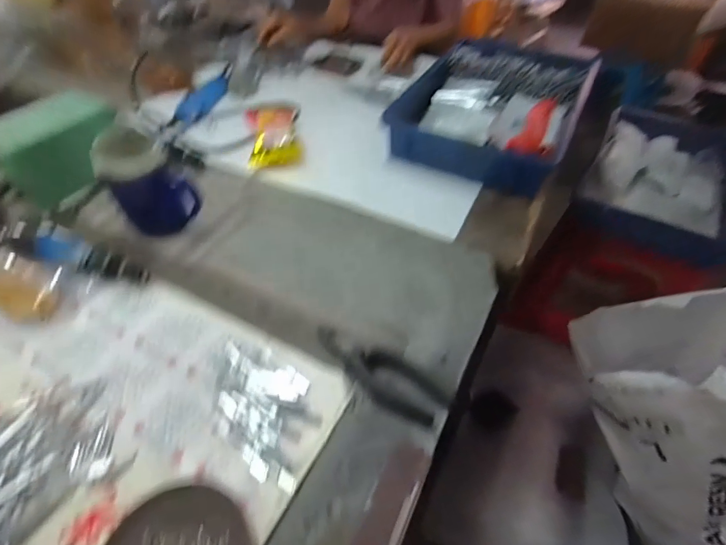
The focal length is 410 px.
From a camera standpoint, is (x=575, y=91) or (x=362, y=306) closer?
(x=362, y=306)

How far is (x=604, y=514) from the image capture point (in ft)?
2.81

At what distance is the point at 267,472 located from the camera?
36.7cm

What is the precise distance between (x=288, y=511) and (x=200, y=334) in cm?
21.9

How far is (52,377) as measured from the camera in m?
0.44

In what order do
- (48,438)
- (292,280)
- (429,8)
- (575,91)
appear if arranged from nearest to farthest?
(48,438) → (292,280) → (575,91) → (429,8)

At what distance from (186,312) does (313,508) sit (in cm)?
27.3

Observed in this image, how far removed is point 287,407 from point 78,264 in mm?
333

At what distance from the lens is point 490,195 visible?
2.227ft

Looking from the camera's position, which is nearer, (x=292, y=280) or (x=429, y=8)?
(x=292, y=280)

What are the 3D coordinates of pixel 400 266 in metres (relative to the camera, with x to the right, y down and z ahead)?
(0.052, -0.008, 0.561)

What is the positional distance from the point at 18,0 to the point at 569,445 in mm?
1781

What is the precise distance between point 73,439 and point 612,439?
0.86 m

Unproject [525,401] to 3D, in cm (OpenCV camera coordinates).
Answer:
(37.1, 29.3, 92.7)

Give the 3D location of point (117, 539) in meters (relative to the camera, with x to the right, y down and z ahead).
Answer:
(-0.200, 0.218, 0.331)

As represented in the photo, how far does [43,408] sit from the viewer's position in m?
0.41

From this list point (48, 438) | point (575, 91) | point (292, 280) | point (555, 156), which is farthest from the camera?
point (575, 91)

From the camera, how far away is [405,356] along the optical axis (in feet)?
1.49

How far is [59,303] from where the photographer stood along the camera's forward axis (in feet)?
1.60

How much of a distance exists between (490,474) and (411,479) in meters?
0.65

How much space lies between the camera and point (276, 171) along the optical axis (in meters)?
0.70

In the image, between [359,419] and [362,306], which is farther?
[362,306]

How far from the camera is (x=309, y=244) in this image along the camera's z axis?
58.6cm
